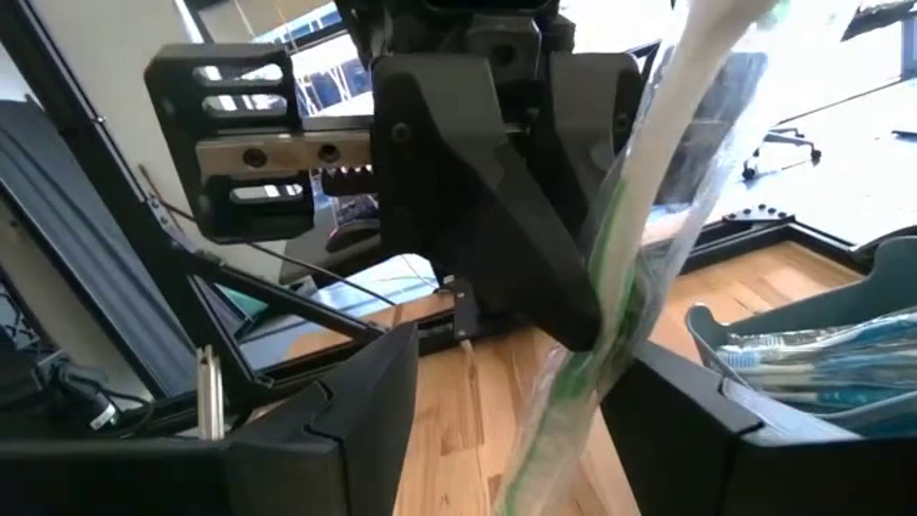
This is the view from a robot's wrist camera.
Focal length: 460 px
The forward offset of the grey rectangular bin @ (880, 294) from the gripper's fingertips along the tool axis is 238mm.
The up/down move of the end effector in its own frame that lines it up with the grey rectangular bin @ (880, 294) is 101mm down.
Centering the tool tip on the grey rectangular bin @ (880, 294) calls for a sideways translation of 319mm to the right.
